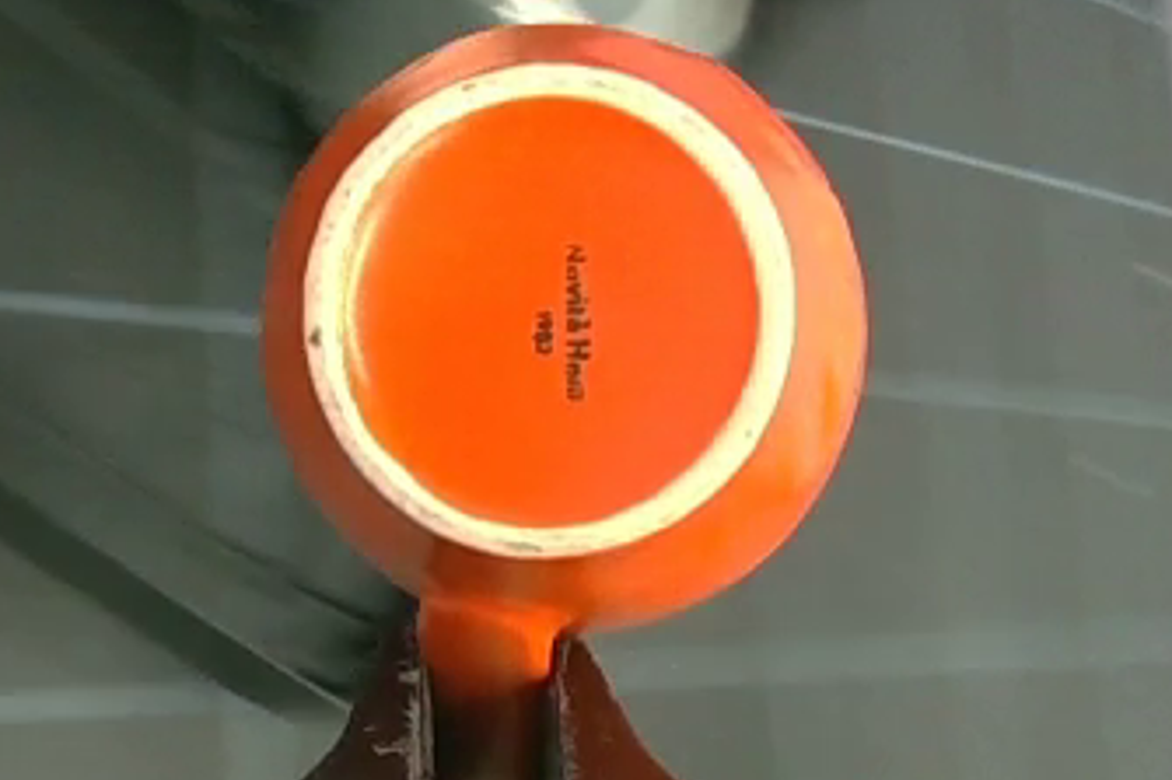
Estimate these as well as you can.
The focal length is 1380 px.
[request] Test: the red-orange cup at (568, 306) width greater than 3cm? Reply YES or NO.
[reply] YES
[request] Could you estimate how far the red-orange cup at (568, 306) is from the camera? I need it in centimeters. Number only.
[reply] 10.5
